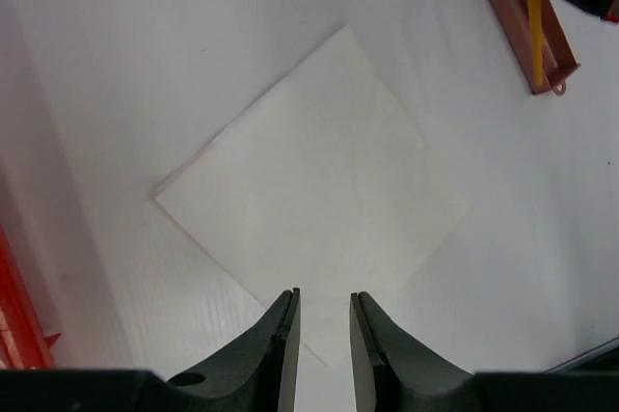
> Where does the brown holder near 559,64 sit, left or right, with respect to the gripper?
right
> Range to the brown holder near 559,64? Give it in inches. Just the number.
16.3
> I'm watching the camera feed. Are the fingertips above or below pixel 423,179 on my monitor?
below
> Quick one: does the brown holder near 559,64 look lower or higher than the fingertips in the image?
higher
